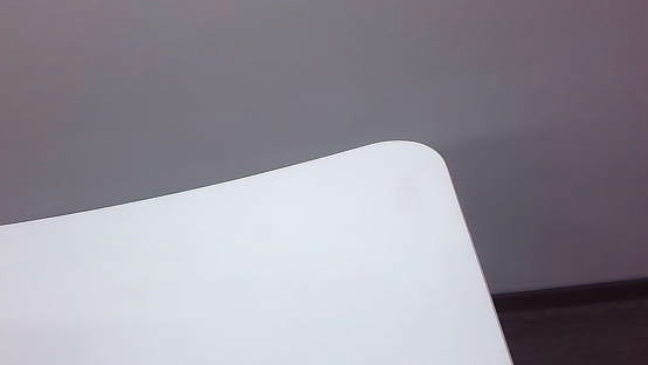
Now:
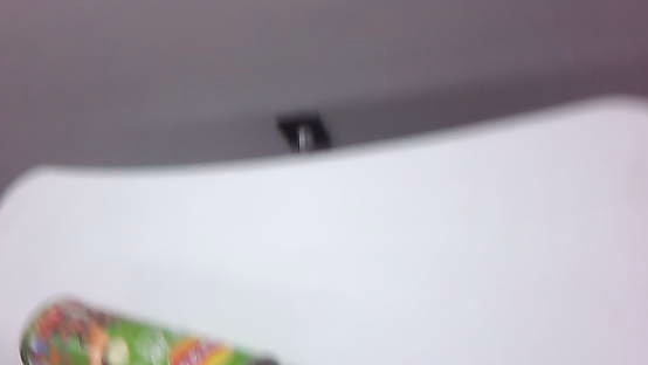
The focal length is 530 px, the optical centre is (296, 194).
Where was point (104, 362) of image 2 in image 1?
out of view
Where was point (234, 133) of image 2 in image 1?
hidden
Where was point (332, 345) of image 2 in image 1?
out of view
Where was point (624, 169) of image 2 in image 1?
[394, 187]
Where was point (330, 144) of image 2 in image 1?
hidden
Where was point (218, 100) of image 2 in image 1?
[43, 197]
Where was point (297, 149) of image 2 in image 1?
hidden
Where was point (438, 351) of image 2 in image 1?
[231, 354]
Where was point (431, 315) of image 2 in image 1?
[227, 323]
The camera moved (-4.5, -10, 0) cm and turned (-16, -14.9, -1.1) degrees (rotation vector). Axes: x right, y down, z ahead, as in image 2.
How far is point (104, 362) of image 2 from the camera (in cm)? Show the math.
In image 1: out of view, so can't triangulate
Depth by eye ≈ 37.5 cm
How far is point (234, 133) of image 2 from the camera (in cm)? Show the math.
In image 1: hidden, so can't triangulate
Depth by eye ≈ 108.4 cm
